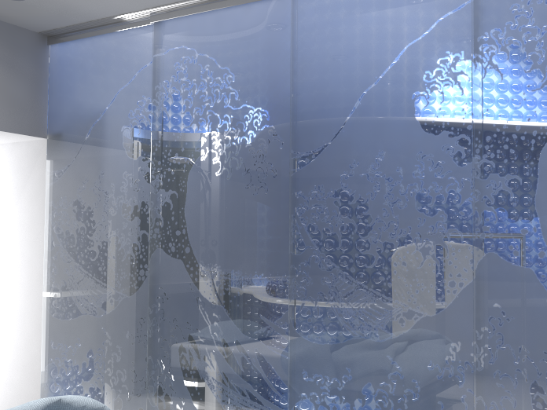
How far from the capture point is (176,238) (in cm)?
436

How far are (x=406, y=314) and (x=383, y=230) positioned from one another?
44 cm

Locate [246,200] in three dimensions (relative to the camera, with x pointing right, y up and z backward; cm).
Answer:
(-16, 3, -408)

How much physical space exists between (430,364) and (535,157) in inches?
44.1

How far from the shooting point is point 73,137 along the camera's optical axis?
4.96m

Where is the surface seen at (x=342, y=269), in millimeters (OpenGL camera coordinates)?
(366, -340, -3683)

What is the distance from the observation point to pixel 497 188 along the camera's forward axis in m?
3.22

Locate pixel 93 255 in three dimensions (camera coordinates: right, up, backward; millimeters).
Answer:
(-1208, -342, -4787)

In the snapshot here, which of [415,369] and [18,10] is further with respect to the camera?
[18,10]

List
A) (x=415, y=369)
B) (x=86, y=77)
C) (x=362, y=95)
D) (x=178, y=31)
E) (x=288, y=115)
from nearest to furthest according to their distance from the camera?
1. (x=415, y=369)
2. (x=362, y=95)
3. (x=288, y=115)
4. (x=178, y=31)
5. (x=86, y=77)

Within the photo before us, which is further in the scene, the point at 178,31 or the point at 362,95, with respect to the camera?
the point at 178,31

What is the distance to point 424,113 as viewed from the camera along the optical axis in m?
3.47

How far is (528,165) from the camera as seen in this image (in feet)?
10.3

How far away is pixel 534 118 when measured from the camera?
124 inches

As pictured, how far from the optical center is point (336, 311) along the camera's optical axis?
145 inches

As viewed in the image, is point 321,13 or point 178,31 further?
point 178,31

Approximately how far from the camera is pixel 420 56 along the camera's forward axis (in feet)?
11.5

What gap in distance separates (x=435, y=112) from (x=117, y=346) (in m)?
2.58

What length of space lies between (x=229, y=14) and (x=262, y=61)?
40 centimetres

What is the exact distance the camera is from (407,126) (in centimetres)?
352

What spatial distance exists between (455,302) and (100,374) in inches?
99.3

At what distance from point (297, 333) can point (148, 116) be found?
5.76 ft

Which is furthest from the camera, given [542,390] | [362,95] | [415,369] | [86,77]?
[86,77]
